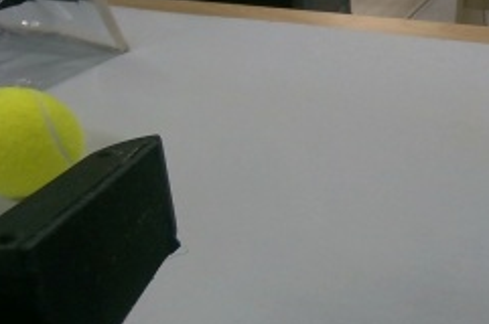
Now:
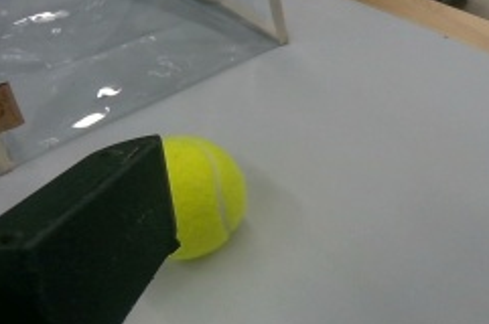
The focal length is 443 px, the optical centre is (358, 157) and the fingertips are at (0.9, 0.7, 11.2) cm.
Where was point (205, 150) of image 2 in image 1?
[31, 94]
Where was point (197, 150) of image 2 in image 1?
[20, 91]
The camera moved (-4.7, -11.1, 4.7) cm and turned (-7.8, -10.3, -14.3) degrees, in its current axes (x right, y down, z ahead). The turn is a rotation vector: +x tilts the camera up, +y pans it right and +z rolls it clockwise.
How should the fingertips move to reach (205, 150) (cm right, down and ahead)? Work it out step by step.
Same point in image 1: (31, 94)
Lens distortion: small
Corrected for the turn = (31, 94) rotated by (7.8, 10.3, 14.3) degrees = (161, -24)
Shift in y = -24 - 150 = -174 px
Pixels from centre = -24 - 157 = -181 px
Depth = (focal length * move down - pixels from centre * move ahead) / shift = (443 * (-11.1) - (-181) * 4.7) / (-174) = (-4917.3 - (-850.7)) / (-174) = -4066.6 / (-174) = 23.4 cm
Right of the camera = (x - centre x) * depth / focal length = (205 - 358) * 23.4 / 443 = -8.1 cm
Down from the camera = (y - centre y) * depth / focal length = (150 - 157) * 23.4 / 443 = -0.4 cm
Offset = (right, down, depth) - fingertips = (-8.1, -0.4, 23.4) - (0.9, 0.7, 11.2) = (-9.0, -1.1, 12.2) cm
Between the fingers? no
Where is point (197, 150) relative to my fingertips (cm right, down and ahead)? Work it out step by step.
Same point in image 1: (20, 91)
Lens distortion: small
Corrected for the turn = (20, 91) rotated by (7.8, 10.3, 14.3) degrees = (152, -29)
Shift in y = -29 - 150 = -179 px
Pixels from centre = -29 - 157 = -186 px
Depth = (focal length * move down - pixels from centre * move ahead) / shift = (443 * (-11.1) - (-186) * 4.7) / (-179) = (-4917.3 - (-874.2)) / (-179) = -4043.1 / (-179) = 22.6 cm
Right of the camera = (x - centre x) * depth / focal length = (197 - 358) * 22.6 / 443 = -8.2 cm
Down from the camera = (y - centre y) * depth / focal length = (150 - 157) * 22.6 / 443 = -0.4 cm
Offset = (right, down, depth) - fingertips = (-8.2, -0.4, 22.6) - (0.9, 0.7, 11.2) = (-9.1, -1.1, 11.4) cm
Between the fingers? no
